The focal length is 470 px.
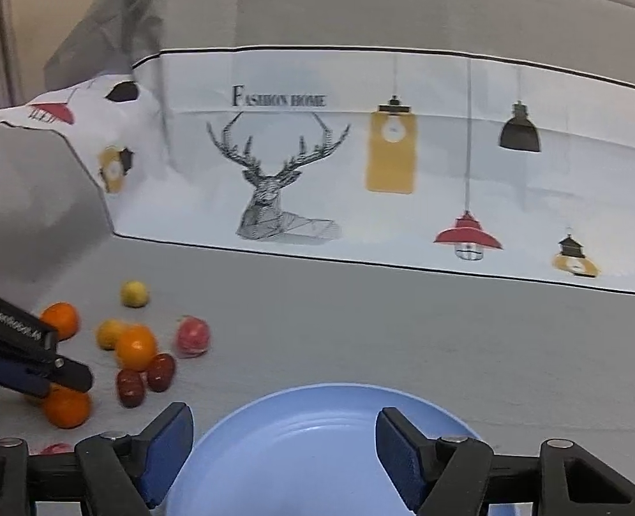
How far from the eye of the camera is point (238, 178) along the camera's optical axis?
0.627 metres

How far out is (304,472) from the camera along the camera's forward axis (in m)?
0.277

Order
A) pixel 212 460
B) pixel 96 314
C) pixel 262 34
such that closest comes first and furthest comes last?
pixel 212 460
pixel 96 314
pixel 262 34

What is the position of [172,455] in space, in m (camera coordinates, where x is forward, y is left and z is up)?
(0.106, 0.035, -0.048)

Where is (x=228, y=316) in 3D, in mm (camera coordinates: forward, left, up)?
(430, 81, -52)

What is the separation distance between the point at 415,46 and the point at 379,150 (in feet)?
0.499

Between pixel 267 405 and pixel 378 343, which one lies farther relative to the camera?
pixel 378 343

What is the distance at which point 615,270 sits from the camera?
50.4 centimetres

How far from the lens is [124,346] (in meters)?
0.352

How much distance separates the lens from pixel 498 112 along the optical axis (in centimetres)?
57.0

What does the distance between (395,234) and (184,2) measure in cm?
43.9

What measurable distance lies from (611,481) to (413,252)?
46.9 centimetres

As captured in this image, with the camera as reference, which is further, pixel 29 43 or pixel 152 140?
pixel 29 43

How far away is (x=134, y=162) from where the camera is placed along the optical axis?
59.3cm

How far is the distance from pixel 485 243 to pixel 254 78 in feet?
1.203

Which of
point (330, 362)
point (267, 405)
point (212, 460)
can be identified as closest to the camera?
point (212, 460)

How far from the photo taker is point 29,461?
75 millimetres

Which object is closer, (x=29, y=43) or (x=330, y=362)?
(x=330, y=362)

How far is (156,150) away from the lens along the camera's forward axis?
639 mm

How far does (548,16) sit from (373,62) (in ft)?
0.844

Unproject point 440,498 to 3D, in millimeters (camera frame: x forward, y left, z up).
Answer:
(70, -21, -39)

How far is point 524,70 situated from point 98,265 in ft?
1.906

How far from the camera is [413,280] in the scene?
1.600 ft
